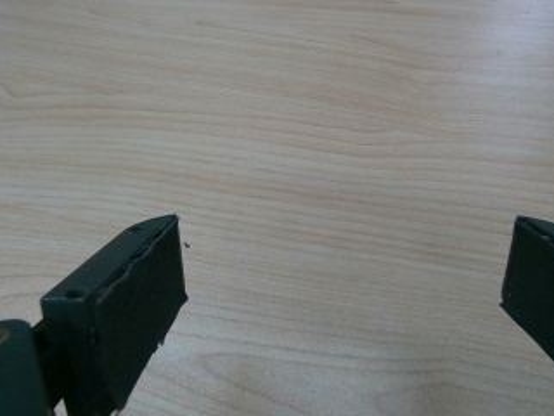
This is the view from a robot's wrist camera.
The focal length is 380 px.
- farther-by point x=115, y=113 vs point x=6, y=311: 70 millimetres
